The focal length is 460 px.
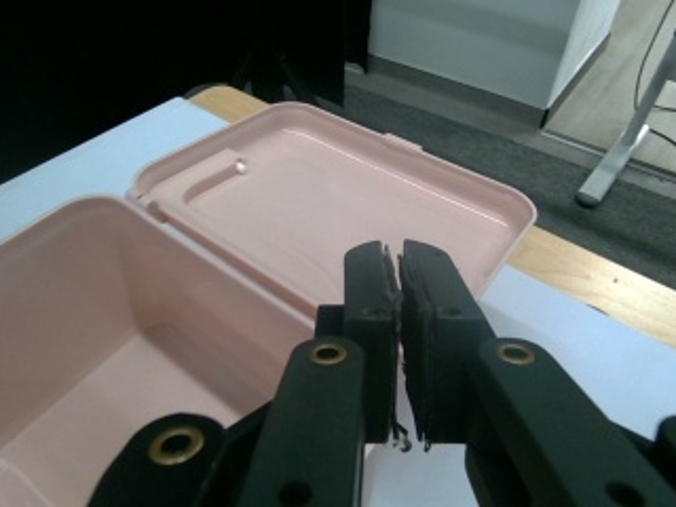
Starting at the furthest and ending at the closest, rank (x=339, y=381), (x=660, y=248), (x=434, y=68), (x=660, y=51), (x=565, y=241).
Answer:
(x=660, y=51) → (x=434, y=68) → (x=660, y=248) → (x=565, y=241) → (x=339, y=381)

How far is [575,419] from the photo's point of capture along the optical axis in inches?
2.12

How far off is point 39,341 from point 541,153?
153.8cm

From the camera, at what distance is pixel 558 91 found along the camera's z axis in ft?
5.254

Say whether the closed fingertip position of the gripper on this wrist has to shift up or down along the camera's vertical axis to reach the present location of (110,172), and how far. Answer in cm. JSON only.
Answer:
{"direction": "up", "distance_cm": 9.1}

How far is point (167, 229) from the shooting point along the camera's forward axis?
9.94 inches

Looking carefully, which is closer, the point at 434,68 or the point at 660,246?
the point at 660,246

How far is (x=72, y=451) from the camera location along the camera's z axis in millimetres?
295

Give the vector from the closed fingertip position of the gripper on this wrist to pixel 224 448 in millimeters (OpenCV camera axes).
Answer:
(-26, 17, -57)

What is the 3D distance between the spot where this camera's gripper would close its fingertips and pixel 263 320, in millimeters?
151

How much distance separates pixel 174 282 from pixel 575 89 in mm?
1927

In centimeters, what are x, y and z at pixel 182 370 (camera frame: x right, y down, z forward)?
(-11.0, 8.3, 32.9)

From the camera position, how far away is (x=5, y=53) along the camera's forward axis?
799mm

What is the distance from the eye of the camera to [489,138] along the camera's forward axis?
1.567 m

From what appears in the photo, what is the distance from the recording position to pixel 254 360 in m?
0.303

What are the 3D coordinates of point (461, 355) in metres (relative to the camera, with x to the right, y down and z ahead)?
(0.020, 0.017, 0.075)

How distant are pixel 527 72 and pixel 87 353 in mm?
1601

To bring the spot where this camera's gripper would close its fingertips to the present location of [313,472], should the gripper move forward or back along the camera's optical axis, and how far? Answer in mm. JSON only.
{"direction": "back", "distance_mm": 64}

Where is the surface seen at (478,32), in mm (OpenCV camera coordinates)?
(478, -750, 1535)

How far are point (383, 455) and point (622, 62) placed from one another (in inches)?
87.20

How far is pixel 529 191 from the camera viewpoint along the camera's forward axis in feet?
4.521

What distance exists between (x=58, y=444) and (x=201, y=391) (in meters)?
0.092

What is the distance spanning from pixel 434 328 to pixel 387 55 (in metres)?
1.929

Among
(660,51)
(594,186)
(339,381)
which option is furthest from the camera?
(660,51)

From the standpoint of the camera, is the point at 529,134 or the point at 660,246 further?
the point at 529,134

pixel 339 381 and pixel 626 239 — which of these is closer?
pixel 339 381

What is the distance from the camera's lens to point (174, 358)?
336 mm
